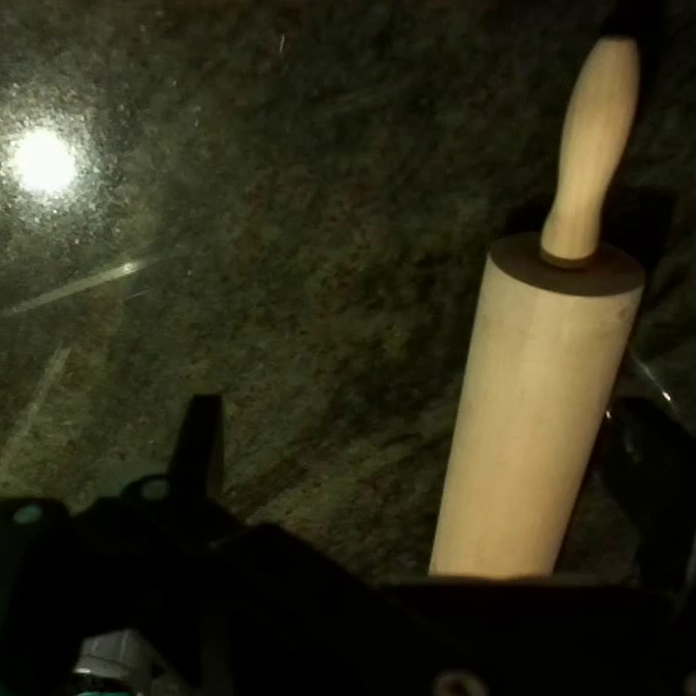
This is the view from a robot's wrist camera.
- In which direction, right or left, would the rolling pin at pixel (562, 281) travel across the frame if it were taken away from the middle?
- Right
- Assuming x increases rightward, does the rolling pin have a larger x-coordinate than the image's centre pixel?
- Yes
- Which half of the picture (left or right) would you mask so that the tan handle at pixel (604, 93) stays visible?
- Left
